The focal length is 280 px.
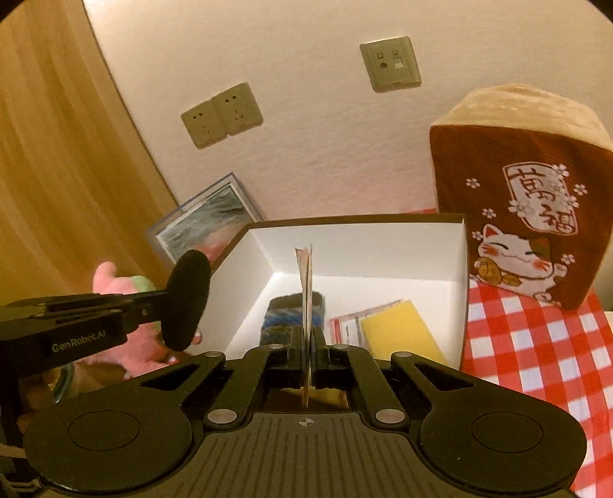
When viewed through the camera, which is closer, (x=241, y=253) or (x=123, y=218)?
(x=241, y=253)

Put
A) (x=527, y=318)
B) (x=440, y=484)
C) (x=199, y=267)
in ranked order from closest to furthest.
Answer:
(x=440, y=484) < (x=199, y=267) < (x=527, y=318)

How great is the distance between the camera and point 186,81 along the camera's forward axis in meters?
0.46

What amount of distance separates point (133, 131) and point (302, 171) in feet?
1.38

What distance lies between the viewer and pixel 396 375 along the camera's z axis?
8.1cm

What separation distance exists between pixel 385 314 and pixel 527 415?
29.9 centimetres

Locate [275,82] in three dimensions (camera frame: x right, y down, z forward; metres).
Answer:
(-0.056, -0.329, 0.442)

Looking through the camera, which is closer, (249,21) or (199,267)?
(199,267)

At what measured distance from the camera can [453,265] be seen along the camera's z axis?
0.36m

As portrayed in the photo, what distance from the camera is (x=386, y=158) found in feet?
1.62

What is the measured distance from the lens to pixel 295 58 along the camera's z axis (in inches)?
15.89

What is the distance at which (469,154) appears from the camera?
0.26 meters

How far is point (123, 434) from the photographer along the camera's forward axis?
43mm

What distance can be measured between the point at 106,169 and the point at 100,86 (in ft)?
0.70

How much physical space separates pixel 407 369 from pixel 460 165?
28.5 centimetres

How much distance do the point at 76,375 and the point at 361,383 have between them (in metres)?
0.42

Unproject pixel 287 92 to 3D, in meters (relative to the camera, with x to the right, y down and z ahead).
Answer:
(-0.034, -0.311, 0.451)

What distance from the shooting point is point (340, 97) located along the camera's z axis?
439 millimetres

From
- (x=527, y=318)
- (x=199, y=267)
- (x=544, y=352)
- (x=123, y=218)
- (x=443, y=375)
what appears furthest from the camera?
(x=123, y=218)

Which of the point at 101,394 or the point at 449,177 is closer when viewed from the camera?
the point at 101,394

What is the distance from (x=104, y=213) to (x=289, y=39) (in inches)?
19.10

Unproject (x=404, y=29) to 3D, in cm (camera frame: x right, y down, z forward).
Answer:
(16.0, -38.0, 32.6)

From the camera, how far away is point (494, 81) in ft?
1.10
